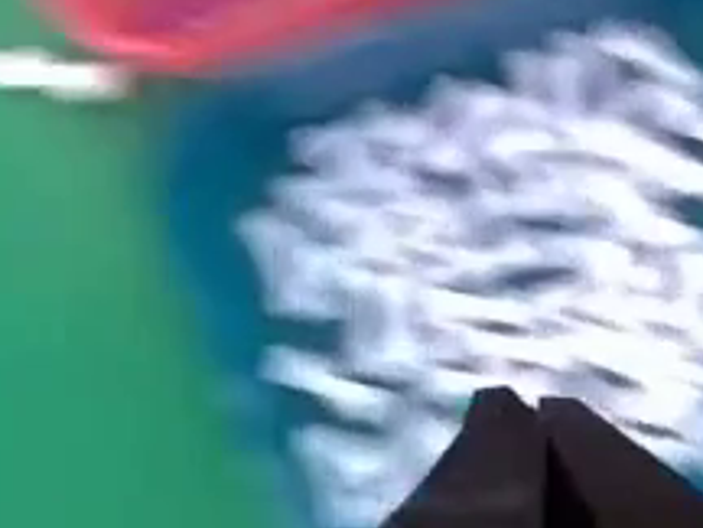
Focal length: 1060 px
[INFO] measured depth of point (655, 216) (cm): 25.6
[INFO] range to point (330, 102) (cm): 25.3
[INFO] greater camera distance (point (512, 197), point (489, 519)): point (512, 197)
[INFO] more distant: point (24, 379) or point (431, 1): point (24, 379)
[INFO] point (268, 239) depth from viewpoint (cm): 25.4
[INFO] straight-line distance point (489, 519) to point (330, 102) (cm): 18.7
